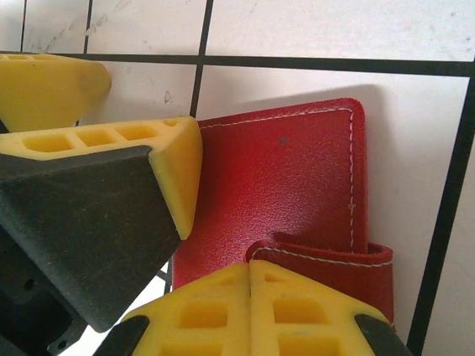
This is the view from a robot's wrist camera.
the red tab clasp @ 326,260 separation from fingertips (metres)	0.022
